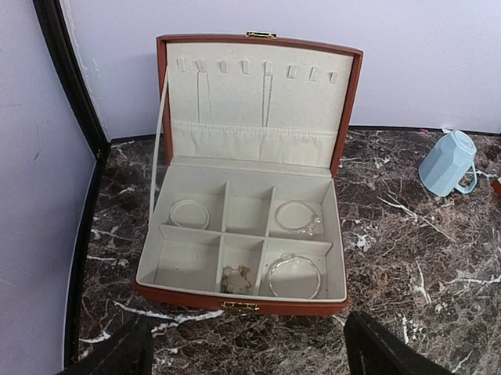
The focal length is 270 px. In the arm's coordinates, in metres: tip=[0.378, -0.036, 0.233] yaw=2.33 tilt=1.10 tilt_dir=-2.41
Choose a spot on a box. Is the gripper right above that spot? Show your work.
Box: pixel (244, 238)
Going straight down, the gripper lands at: (238, 357)
Error right in the image ≈ 0.006 m
Error up in the image ≈ 0.138 m
Image right, in the arm's axes = (cos(yaw), sin(yaw)) = (cos(2.33), sin(2.33)) = (-0.688, 0.725)
Image up, in the arm's axes = (-sin(yaw), cos(yaw)) = (-0.725, -0.688)
Move = error right × image right + error up × image up = 0.006 × (-0.688, 0.725) + 0.138 × (-0.725, -0.688) = (-0.104, -0.091) m
Goal = tip + move = (0.378, -0.036) + (-0.104, -0.091) = (0.274, -0.127) m
Length of the move = √((-0.104)² + (-0.091)²) = 0.138 m
Lined up (within 0.02 m)? 0.138 ≥ 0.02, so no
